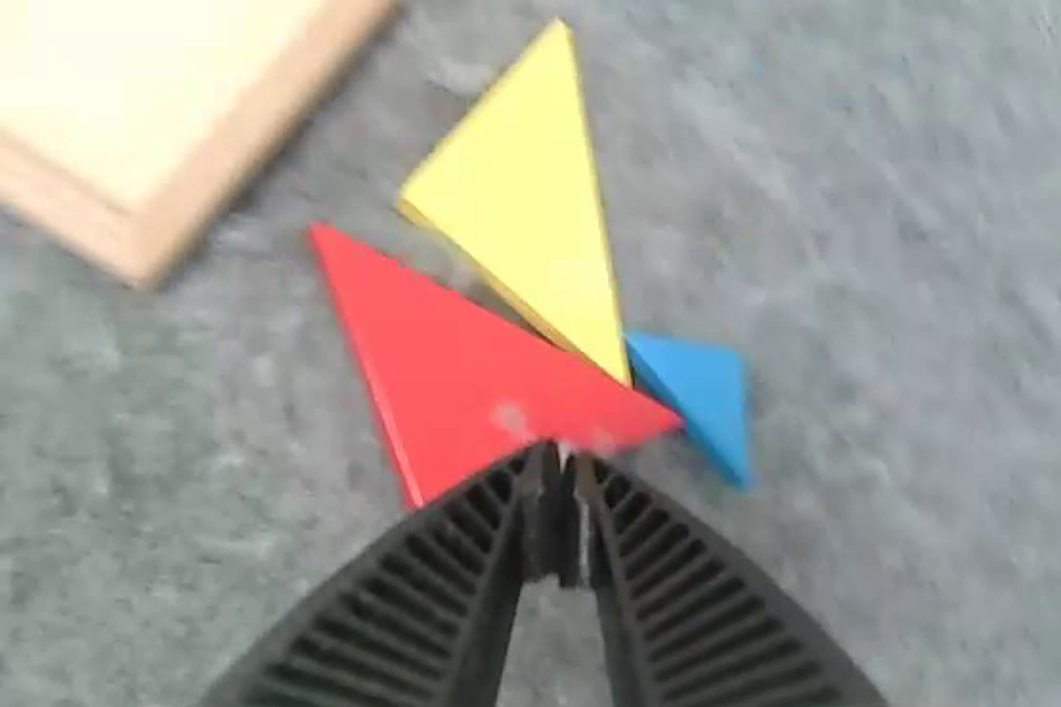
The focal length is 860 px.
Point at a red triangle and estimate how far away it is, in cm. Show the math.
Pixel: (469, 388)
Opposite edges: (408, 495), (501, 318)
Apparent span = √((501 - 408)² + (495 - 318)²) = 200 px
True span ≈ 4.4 cm
Distance = focal length · true span / apparent span = 860 · 4.4 / 200 = 18.9 cm
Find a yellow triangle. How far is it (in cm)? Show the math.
Pixel: (507, 186)
Opposite edges: (435, 229), (598, 201)
Apparent span = √((598 - 435)² + (229 - 201)²) = 165 px
True span ≈ 4.2 cm
Distance = focal length · true span / apparent span = 860 · 4.2 / 165 = 21.9 cm
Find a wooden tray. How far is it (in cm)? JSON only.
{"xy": [184, 4], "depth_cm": 19.1}
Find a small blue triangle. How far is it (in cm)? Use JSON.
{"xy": [698, 379], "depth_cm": 21.2}
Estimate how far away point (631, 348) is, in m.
0.210
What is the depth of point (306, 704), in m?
0.077
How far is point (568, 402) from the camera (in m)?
0.198
